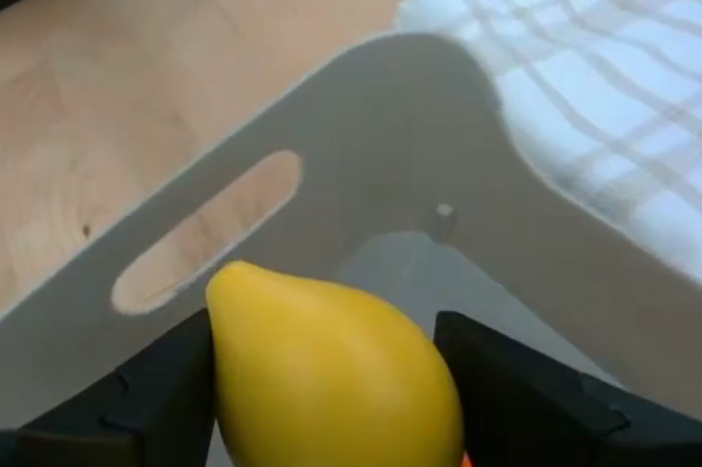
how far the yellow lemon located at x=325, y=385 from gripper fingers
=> Around 3.4 cm, I'd say.
